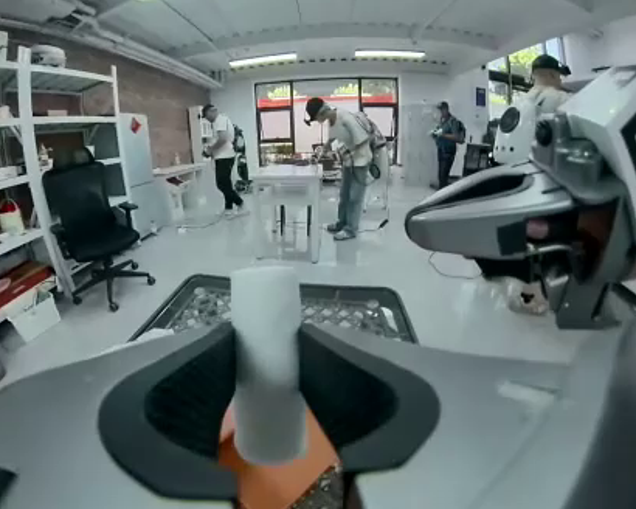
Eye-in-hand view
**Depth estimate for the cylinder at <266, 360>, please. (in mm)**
87

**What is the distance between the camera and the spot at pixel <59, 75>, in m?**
0.774

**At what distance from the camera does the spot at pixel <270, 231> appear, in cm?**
270.0

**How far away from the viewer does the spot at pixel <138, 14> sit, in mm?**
1336

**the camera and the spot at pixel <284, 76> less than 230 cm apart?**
no

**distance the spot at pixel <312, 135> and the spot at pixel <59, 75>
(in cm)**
499.8

